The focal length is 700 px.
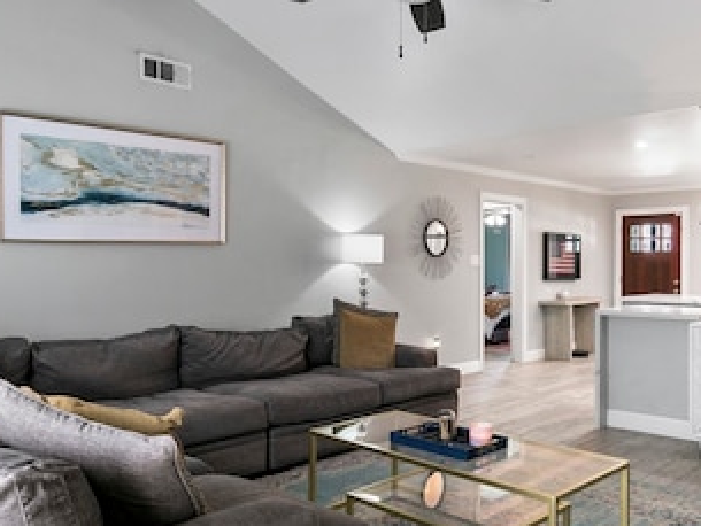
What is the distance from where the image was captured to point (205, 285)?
16.9 feet

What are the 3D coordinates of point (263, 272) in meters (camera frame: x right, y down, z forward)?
(-0.66, 0.07, 5.47)

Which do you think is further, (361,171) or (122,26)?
(361,171)

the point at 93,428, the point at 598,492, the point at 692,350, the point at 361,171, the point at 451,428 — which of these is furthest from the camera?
the point at 361,171

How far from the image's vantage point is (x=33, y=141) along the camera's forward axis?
4329 millimetres

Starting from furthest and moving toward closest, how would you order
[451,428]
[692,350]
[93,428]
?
[692,350]
[451,428]
[93,428]

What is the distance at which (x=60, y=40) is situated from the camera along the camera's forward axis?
444cm

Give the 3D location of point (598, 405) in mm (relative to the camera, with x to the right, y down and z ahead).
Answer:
(1820, 1042, 4961)

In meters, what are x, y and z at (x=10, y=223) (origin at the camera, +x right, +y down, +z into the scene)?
(-1.96, -0.23, 4.26)

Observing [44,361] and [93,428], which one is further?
[44,361]

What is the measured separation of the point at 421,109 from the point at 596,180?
374cm

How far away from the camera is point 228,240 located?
5250 millimetres

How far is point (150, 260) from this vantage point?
4.86 metres

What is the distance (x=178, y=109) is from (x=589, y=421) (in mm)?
3717

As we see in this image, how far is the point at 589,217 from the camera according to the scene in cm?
918

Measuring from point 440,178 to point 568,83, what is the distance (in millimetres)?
2426

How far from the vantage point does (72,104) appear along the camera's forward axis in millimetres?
4498

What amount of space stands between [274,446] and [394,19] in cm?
276

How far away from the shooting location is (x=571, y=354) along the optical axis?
324 inches

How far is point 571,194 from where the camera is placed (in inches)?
348

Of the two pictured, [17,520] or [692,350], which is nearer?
[17,520]

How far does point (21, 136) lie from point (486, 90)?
3051 millimetres

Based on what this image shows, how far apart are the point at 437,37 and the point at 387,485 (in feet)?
9.60
